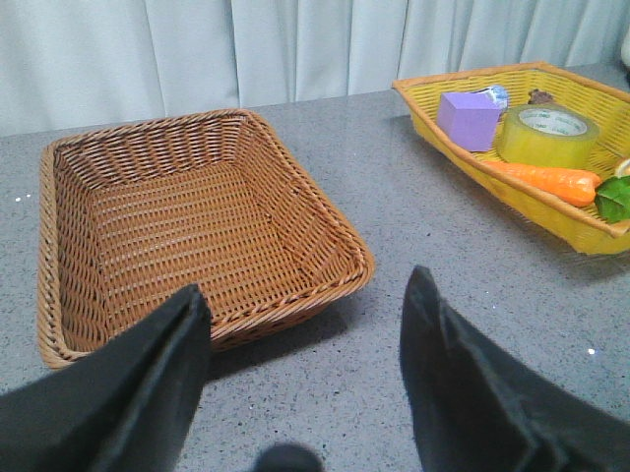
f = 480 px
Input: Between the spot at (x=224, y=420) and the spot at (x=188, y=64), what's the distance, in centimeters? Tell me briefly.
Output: Around 52.9 cm.
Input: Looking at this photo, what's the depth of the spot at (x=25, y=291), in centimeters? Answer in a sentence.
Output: The camera is 44.0 cm from the spot at (x=25, y=291).
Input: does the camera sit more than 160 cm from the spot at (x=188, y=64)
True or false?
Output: False.
